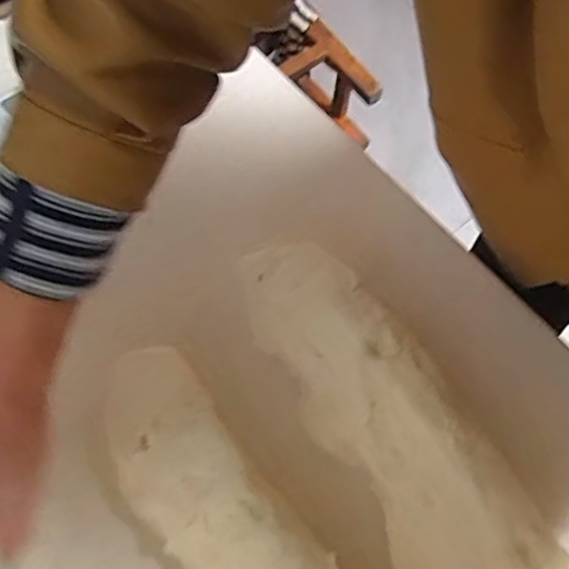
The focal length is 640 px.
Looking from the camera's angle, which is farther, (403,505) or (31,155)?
(403,505)

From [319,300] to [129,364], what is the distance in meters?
0.14

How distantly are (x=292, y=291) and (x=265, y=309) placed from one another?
31 millimetres

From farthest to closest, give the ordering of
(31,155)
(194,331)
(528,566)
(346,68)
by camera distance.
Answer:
(346,68) > (194,331) > (528,566) > (31,155)

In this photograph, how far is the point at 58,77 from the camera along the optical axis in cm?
29.9

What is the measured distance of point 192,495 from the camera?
40.3cm

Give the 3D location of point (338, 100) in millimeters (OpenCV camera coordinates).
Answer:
(100, -336, 1162)

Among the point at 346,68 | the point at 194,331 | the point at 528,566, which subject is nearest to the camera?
the point at 528,566

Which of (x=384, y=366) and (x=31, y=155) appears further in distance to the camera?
(x=384, y=366)

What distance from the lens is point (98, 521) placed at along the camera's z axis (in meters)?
0.46

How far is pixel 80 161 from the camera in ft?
1.05

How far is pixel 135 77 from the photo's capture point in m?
0.30

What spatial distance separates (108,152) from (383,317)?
8.27 inches

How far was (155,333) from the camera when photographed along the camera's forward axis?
0.50 metres

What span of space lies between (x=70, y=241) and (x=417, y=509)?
0.27 metres

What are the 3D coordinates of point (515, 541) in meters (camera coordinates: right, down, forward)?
(0.142, 0.157, 0.391)

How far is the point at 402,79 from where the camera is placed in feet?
4.67

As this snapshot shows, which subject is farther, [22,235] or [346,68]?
[346,68]

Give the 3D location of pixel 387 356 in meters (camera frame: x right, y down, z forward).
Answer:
(0.069, 0.047, 0.422)

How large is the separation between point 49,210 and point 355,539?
0.994ft

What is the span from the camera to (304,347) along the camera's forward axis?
0.44m

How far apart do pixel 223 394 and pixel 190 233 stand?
0.437ft

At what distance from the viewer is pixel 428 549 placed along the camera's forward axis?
1.344 feet
